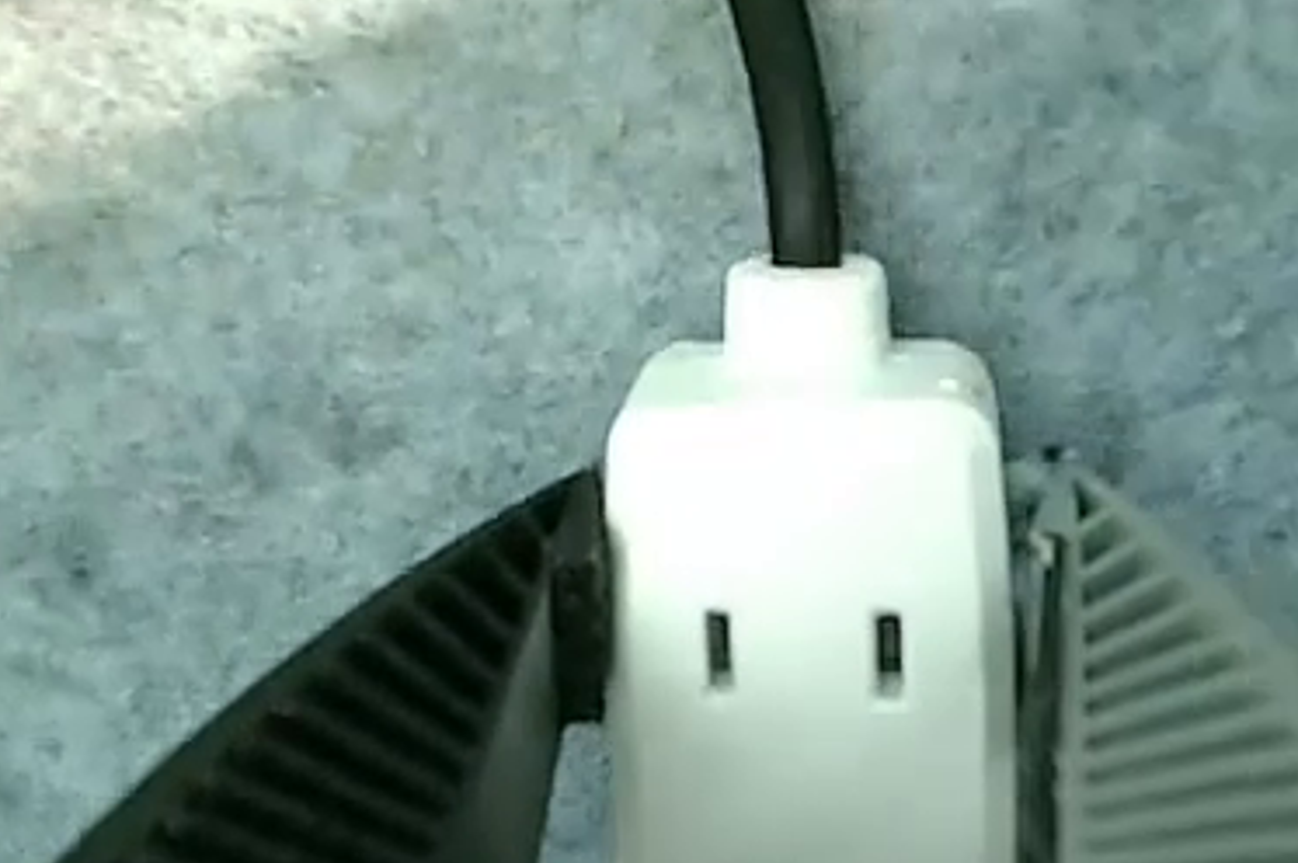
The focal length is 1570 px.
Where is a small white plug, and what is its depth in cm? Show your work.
Pixel: (812, 697)
Edge pixels: (616, 642), (1009, 636)
Apparent size = sqrt((1009 - 616)**2 + (642 - 636)**2) = 393 px
Actual size ~ 2.9 cm
Distance from the camera = focal length * actual size / apparent size = 1570 * 2.9 / 393 = 11.6 cm
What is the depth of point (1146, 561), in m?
0.110
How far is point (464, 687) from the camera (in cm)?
10.7
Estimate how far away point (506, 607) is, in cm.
11.5
